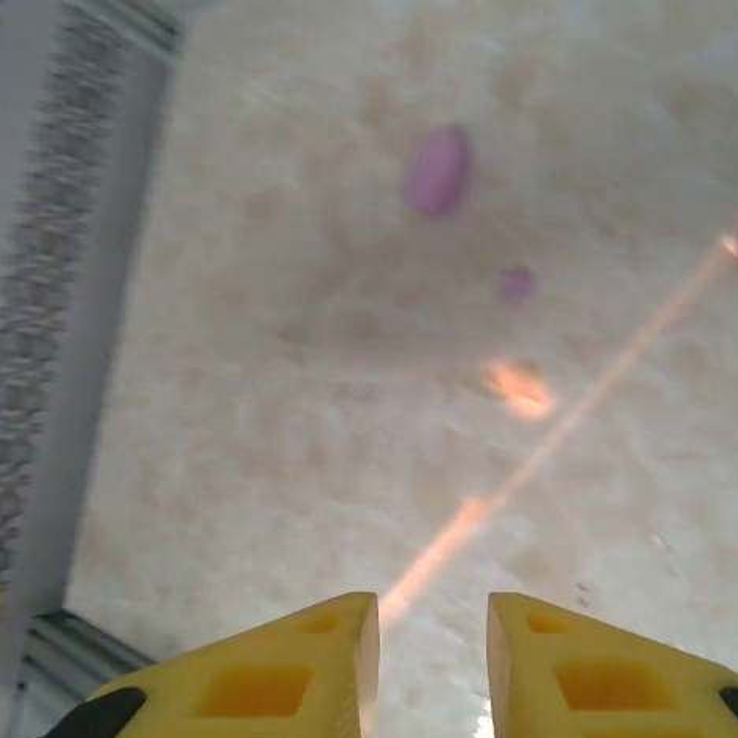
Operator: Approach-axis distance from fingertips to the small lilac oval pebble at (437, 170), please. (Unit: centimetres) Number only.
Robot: 38.9
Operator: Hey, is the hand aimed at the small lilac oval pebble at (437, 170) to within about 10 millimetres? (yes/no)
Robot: no
